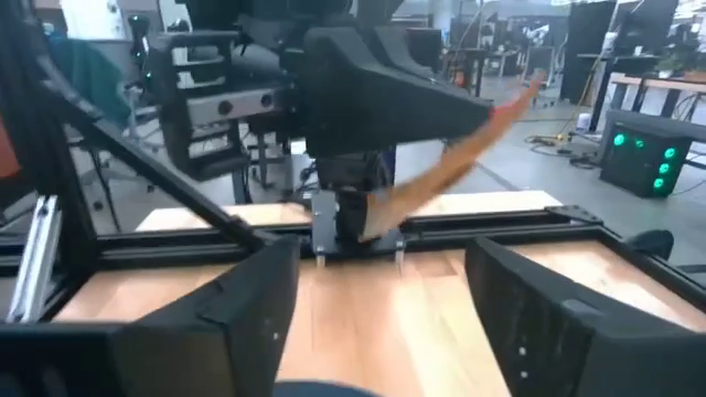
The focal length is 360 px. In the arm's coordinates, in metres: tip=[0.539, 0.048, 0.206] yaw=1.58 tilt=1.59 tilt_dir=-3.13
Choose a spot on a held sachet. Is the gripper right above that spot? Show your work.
Held sachet: at (463, 145)
Spot straight below the gripper: below the image
Error right in the image ≈ 0.037 m
Error up in the image ≈ 0.056 m
Image right, in the arm's axes = (cos(yaw), sin(yaw)) = (cos(1.58), sin(1.58)) = (-0.009, 1.000)
Image up, in the arm's axes = (-sin(yaw), cos(yaw)) = (-1.000, -0.009)
Move = error right * image right + error up * image up = 0.037 * (-0.009, 1.000) + 0.056 * (-1.000, -0.009) = (-0.056, 0.036) m
Goal = tip + move = (0.539, 0.048) + (-0.056, 0.036) = (0.483, 0.084) m
Length of the move = sqrt((-0.056)^2 + 0.036^2) = 0.067 m
Lined up (within 0.02 m)? 0.067 >= 0.02, so no
